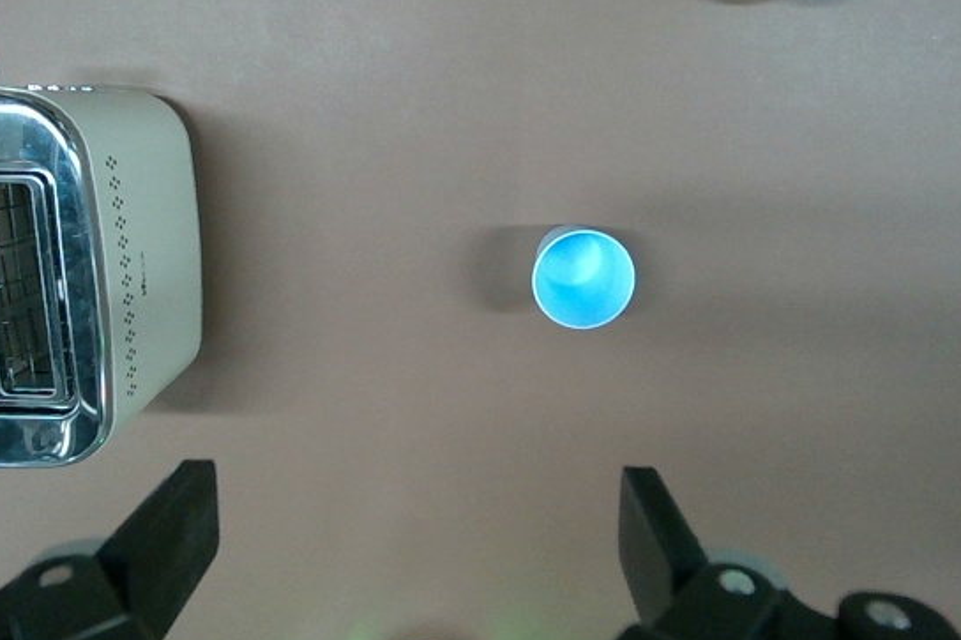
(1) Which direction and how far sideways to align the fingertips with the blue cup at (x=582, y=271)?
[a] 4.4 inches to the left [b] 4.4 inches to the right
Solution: b
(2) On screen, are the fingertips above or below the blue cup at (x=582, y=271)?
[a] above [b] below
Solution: b
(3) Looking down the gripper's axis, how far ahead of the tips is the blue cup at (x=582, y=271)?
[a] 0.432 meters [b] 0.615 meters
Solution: a
